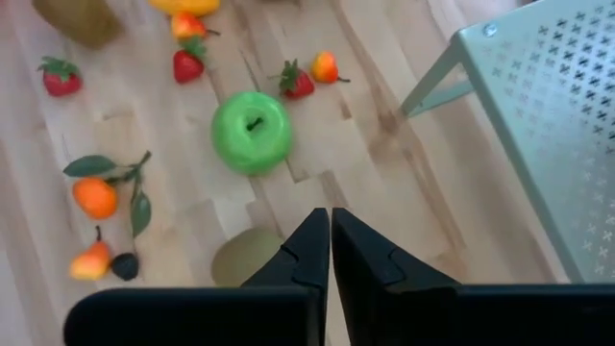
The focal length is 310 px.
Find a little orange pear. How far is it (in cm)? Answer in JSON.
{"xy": [90, 263], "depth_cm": 28.7}
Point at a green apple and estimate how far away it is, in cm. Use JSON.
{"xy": [251, 125], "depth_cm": 27.7}
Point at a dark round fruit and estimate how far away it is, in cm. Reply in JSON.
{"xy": [125, 263], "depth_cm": 29.6}
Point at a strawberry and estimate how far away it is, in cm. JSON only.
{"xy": [61, 72], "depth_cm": 31.4}
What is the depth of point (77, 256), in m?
0.310
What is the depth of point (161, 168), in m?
0.328
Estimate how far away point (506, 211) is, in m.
0.340
